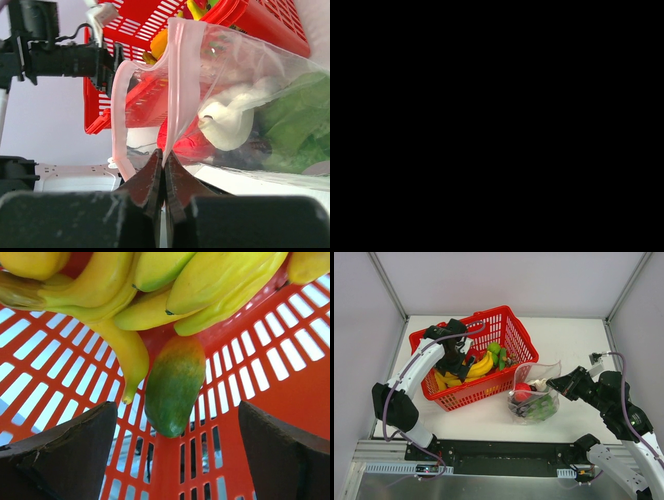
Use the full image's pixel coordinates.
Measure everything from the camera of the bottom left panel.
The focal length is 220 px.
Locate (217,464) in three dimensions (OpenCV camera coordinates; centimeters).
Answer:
(4.6, 7.9, 19.2)

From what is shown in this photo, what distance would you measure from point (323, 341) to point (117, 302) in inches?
7.01

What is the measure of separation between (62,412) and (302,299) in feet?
0.813

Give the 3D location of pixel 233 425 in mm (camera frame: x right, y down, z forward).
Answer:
(63, 46, 202)

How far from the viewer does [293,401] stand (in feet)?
0.550

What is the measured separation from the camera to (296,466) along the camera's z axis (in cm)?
7.1

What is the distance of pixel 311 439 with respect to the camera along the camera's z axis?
0.254 feet

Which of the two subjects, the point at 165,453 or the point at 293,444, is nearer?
the point at 293,444

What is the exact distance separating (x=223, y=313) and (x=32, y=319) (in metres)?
0.178

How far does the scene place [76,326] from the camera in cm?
24.8

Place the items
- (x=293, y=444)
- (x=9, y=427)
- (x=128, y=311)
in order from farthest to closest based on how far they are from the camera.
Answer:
(x=128, y=311) > (x=9, y=427) > (x=293, y=444)

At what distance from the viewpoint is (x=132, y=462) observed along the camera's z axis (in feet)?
0.724

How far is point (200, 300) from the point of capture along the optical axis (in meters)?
0.140

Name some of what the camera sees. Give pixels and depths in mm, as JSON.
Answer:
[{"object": "green cucumber", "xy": [174, 384], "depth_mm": 228}]

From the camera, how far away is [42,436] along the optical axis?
88 millimetres

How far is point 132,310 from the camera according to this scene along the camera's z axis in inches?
8.09

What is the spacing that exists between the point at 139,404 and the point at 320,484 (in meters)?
0.209

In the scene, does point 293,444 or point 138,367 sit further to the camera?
point 138,367
